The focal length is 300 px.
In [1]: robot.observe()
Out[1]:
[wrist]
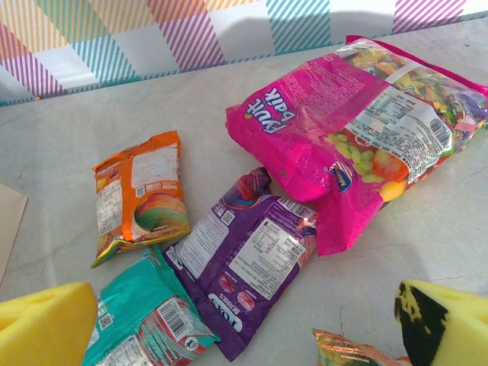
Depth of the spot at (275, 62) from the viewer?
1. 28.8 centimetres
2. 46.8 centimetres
2
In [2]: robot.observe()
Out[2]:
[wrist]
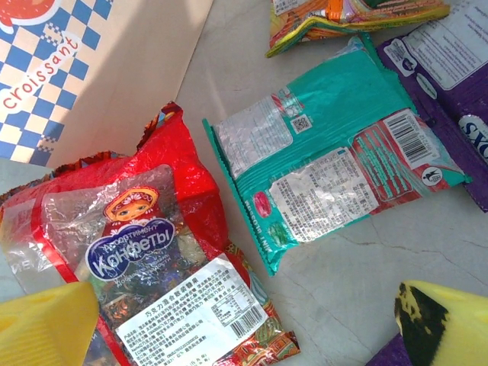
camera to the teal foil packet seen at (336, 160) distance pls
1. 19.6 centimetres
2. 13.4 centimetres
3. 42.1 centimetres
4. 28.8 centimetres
1
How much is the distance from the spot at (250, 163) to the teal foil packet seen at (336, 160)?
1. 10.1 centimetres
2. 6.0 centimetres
2
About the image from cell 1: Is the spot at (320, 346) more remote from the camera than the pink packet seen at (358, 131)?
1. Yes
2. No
2
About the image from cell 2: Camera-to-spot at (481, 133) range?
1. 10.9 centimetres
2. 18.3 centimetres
2
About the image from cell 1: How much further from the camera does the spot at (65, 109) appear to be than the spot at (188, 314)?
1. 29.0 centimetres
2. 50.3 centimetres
1
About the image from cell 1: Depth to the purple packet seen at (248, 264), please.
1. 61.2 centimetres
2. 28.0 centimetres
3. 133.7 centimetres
2
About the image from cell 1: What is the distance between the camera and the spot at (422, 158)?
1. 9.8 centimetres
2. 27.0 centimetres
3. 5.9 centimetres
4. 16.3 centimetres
2
